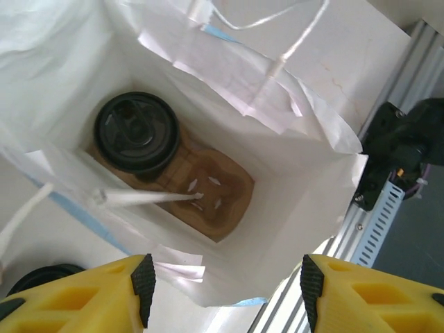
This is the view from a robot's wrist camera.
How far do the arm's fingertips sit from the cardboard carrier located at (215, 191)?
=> 31.9 cm
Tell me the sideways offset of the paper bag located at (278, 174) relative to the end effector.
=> right 5.9 cm
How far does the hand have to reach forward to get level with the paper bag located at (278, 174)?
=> 20.1 cm
